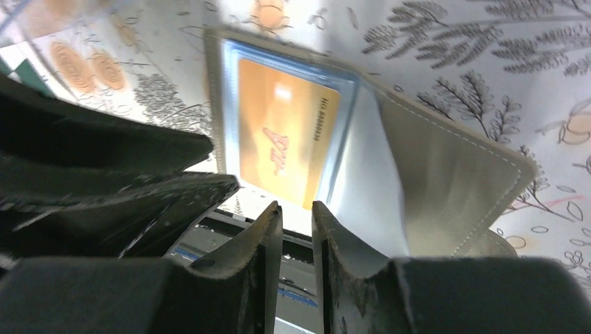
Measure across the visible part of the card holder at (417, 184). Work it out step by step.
Physical size ≈ 17.1 cm
Opposite edges: (213, 111), (505, 208)
Size in pixels = sqrt((505 - 213)^2 + (208 - 111)^2) = 308 px
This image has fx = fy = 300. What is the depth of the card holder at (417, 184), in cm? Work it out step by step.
Depth = focal length * physical size / size in pixels = 300 * 17.1 / 308 = 16.7 cm
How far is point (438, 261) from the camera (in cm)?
3.4
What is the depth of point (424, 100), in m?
0.133
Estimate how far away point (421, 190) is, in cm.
15.8
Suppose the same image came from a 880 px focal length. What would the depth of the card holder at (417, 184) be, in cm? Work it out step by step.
Depth = focal length * physical size / size in pixels = 880 * 17.1 / 308 = 48.9 cm
